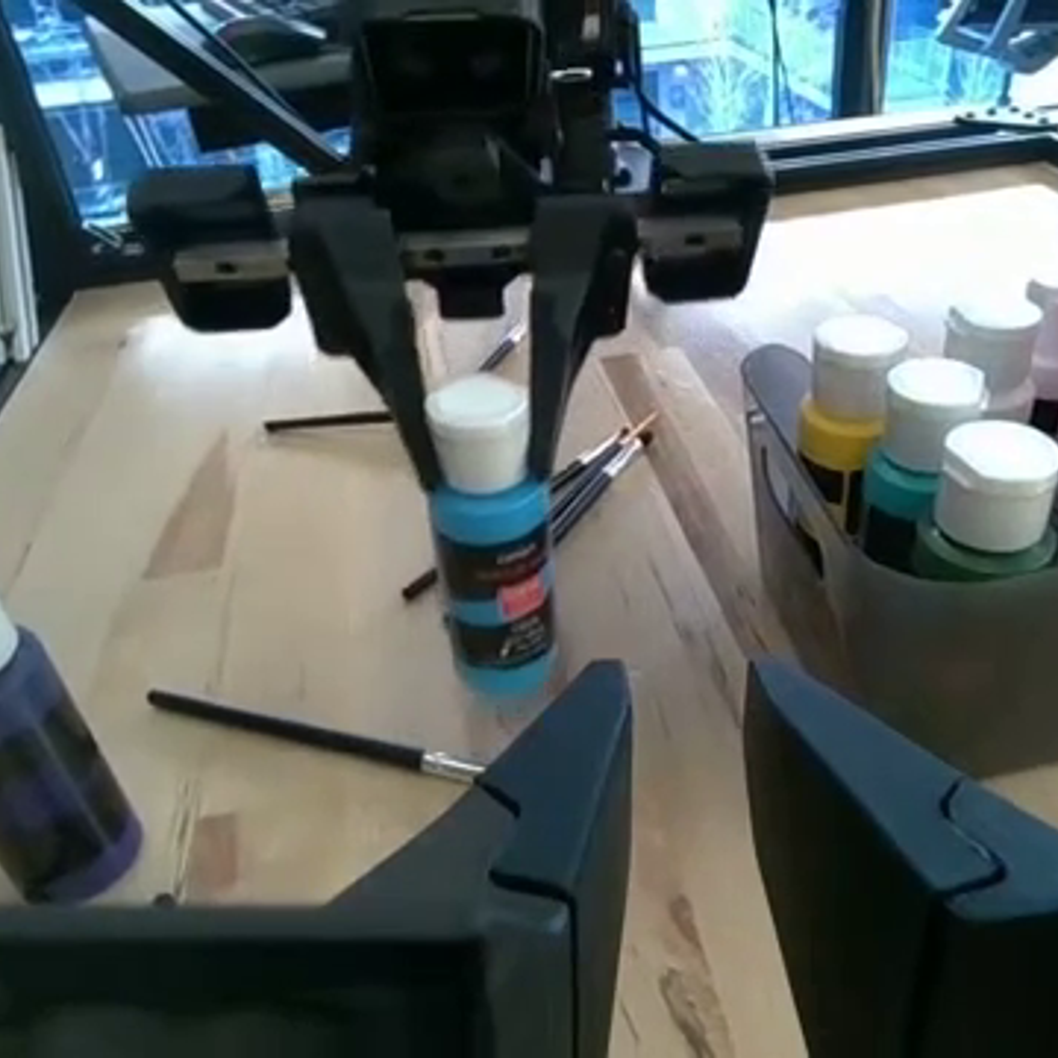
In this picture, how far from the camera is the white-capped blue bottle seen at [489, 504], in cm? 26 cm.
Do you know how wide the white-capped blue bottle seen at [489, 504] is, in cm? 3 cm.
